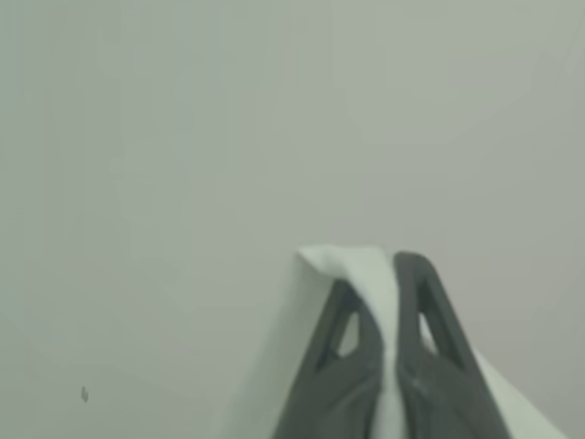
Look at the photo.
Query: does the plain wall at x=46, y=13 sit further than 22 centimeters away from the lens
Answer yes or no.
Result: Yes
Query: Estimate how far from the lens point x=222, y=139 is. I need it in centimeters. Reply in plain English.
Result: The depth of point x=222, y=139 is 37.9 centimeters.
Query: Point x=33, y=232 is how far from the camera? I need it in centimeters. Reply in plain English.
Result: The z-distance from the camera to point x=33, y=232 is 34.5 centimeters.
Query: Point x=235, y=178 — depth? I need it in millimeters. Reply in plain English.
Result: Seen from the camera, point x=235, y=178 lies at a depth of 383 millimeters.
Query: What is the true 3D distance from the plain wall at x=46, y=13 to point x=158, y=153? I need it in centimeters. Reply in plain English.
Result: The direct distance between the plain wall at x=46, y=13 and point x=158, y=153 works out to 8.7 centimeters.
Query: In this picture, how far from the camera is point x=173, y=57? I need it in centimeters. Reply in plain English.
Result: Seen from the camera, point x=173, y=57 lies at a depth of 36.0 centimeters.
